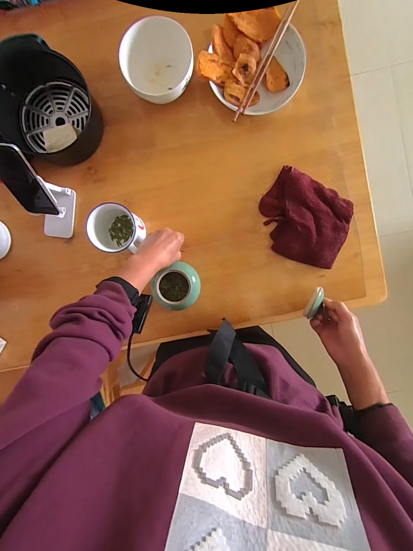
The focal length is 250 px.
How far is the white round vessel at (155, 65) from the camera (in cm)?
51.1
